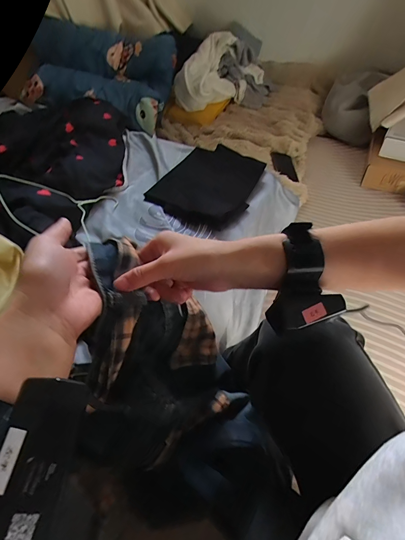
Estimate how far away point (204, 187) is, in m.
0.820
